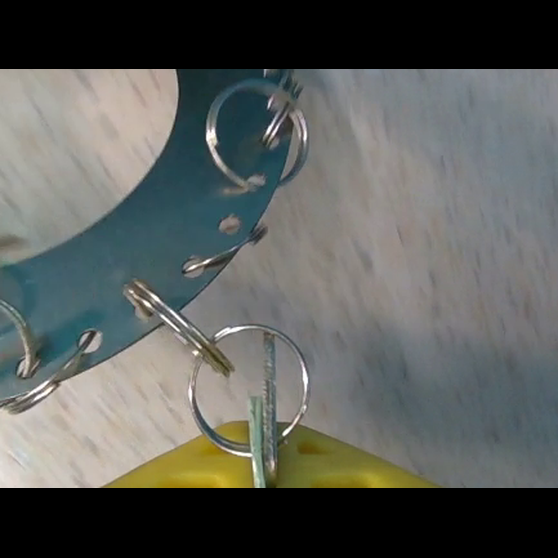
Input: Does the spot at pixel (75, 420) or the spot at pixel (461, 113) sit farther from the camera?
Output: spot at pixel (461, 113)
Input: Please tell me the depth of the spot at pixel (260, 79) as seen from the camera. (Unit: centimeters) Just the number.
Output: 16.1
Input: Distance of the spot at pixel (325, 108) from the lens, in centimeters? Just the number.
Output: 17.4
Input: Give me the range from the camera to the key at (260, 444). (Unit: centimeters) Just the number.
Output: 7.3
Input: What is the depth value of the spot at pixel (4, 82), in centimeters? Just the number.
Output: 14.8
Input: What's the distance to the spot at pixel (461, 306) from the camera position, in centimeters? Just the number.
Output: 18.7
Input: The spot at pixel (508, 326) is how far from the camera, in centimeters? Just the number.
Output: 19.2
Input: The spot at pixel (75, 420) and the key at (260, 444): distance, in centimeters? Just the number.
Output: 10.3
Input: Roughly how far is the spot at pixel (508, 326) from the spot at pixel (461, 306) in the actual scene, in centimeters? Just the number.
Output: 2.1
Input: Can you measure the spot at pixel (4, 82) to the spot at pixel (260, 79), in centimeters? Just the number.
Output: 7.9
